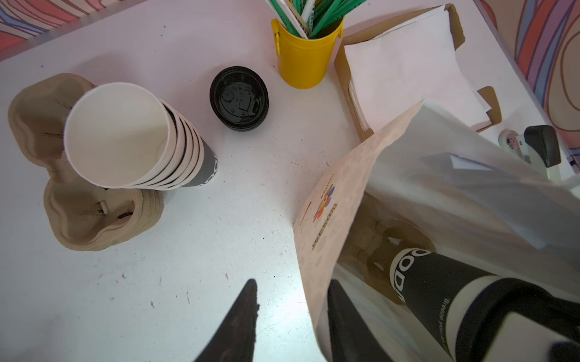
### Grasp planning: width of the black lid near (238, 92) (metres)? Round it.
It's about 0.09 m across.

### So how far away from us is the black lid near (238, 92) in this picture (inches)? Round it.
13 in.

